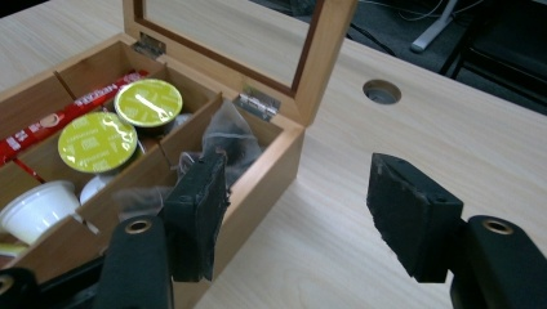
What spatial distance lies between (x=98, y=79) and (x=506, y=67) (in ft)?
3.37

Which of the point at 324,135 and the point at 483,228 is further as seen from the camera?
the point at 324,135

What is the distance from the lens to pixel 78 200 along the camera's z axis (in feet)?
0.73

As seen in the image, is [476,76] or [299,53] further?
[476,76]

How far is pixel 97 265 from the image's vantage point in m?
0.06

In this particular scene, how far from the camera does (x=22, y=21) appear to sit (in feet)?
1.43

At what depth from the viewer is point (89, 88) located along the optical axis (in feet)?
0.93

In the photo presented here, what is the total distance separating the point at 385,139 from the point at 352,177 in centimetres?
6.8

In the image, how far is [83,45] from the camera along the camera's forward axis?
40.2cm

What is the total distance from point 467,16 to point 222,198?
222.2 centimetres

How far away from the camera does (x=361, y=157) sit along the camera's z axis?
0.30 meters

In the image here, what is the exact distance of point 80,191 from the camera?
9.67 inches

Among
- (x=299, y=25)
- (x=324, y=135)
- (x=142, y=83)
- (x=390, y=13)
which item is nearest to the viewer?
(x=299, y=25)

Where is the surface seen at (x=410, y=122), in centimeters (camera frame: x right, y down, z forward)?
(16.4, -3.7, 33.3)

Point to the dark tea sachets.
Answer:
(226,138)

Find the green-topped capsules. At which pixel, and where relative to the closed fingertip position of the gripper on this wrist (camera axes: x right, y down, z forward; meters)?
(97,140), offset (-0.143, -0.017, 0.100)

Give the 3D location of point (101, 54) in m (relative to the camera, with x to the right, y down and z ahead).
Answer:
(-0.171, -0.099, 0.277)

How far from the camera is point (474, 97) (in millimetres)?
366

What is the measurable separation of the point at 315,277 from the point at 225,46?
0.21 metres
